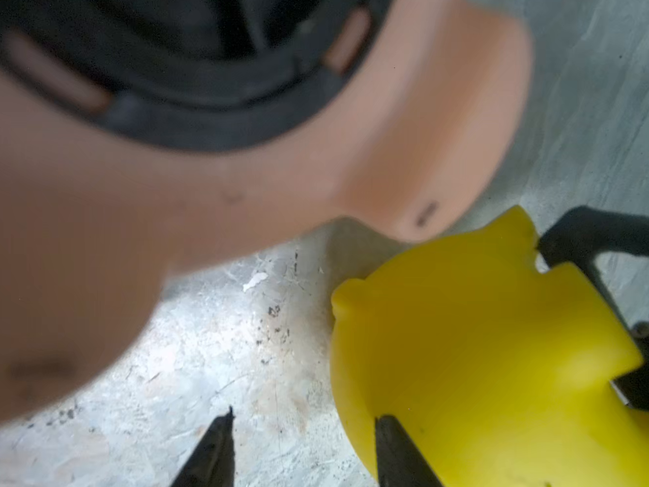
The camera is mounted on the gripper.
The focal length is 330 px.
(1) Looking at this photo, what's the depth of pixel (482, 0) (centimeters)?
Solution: 16.3 centimeters
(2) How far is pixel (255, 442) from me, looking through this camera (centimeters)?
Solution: 15.9 centimeters
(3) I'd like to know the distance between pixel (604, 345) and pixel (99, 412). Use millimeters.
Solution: 163 millimeters
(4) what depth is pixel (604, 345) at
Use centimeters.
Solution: 9.2 centimeters
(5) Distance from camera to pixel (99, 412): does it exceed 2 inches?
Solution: yes
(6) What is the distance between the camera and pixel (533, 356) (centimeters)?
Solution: 9.8 centimeters
